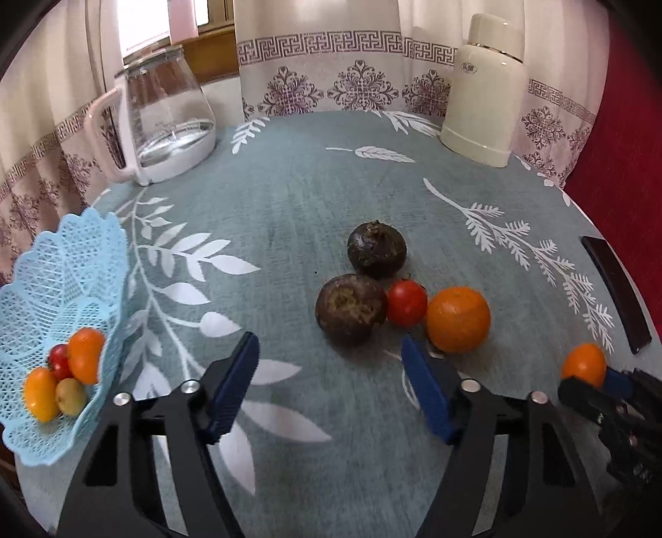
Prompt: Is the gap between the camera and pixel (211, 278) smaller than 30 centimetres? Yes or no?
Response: yes

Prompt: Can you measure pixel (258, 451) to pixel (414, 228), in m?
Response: 0.196

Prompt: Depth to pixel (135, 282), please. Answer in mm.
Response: 172

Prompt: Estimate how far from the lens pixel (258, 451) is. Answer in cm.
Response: 10.3

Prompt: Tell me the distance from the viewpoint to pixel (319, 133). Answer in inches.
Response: 13.4

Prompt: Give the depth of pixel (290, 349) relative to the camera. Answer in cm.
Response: 14.1

